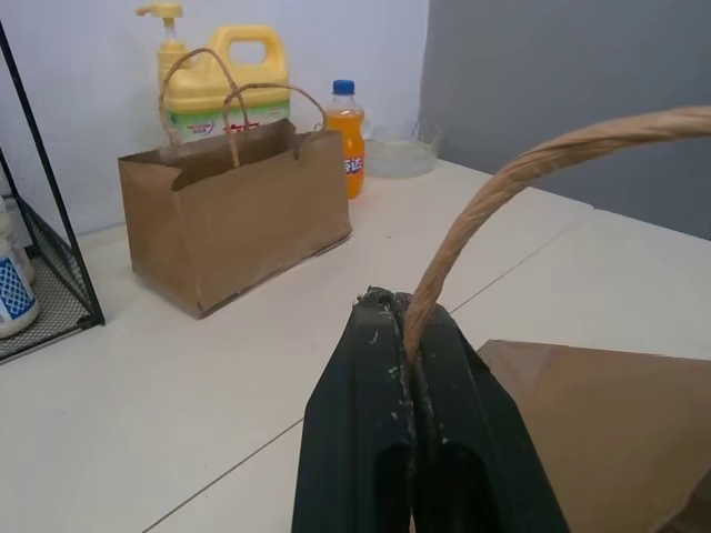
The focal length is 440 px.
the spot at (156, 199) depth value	357 millimeters
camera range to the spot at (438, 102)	847 millimeters
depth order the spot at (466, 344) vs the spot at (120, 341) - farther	the spot at (120, 341)
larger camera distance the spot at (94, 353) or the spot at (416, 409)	the spot at (94, 353)
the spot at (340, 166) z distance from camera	474 millimeters
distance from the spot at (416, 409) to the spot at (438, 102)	870 millimeters
